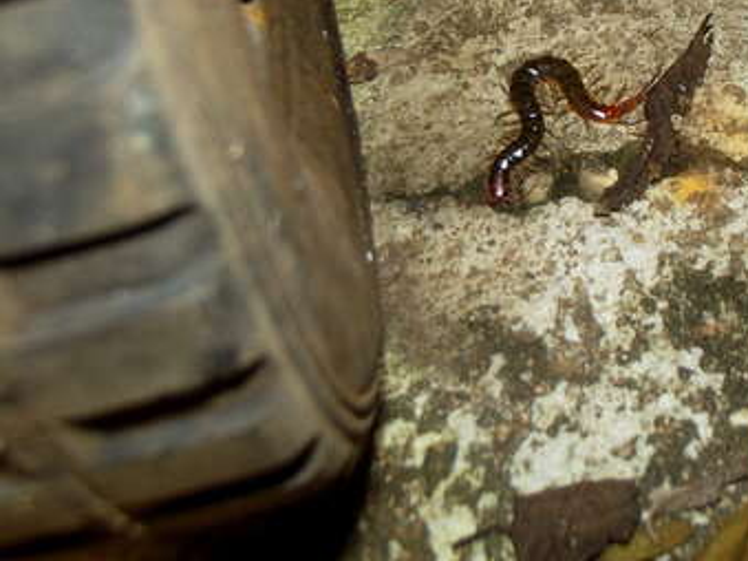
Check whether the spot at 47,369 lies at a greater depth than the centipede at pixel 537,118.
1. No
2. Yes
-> 1.
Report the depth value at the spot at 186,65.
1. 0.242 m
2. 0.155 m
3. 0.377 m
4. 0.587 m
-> 3.
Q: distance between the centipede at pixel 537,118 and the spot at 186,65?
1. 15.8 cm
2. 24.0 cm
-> 2.
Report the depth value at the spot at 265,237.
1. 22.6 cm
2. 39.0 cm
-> 2.
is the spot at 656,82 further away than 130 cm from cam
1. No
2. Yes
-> 1.
